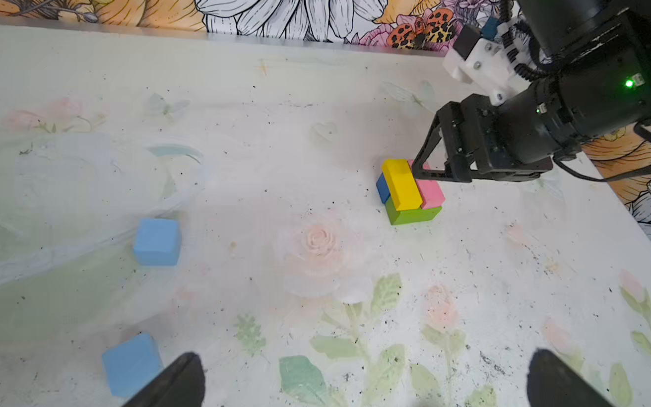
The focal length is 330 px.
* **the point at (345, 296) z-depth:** 0.353m
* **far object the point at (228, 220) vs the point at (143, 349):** The point at (228, 220)
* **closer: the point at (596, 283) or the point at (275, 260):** The point at (275, 260)
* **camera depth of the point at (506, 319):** 0.378m
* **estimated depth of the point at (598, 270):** 0.448m
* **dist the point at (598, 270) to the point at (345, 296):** 0.389m
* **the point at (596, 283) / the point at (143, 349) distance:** 0.540m
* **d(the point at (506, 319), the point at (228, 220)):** 0.332m
